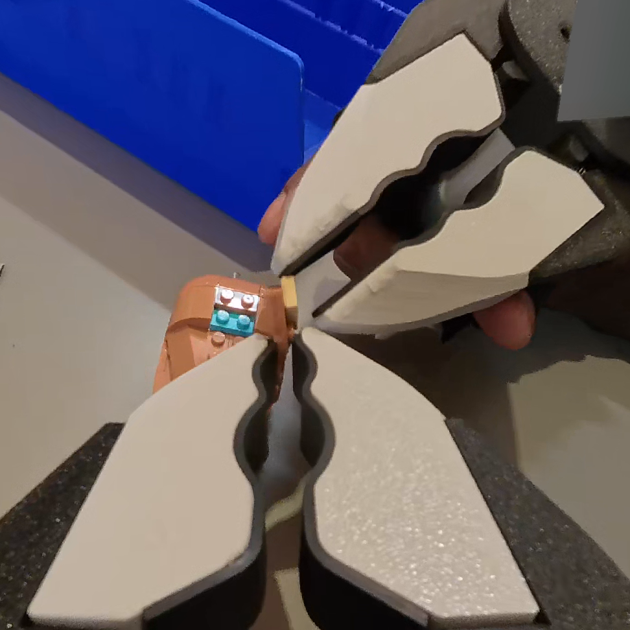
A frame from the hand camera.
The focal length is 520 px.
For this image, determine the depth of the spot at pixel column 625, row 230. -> 158mm
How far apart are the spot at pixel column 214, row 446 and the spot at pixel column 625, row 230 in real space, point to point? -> 134mm
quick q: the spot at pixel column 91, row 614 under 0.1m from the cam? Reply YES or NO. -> YES
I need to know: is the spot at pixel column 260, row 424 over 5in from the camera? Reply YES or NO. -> NO
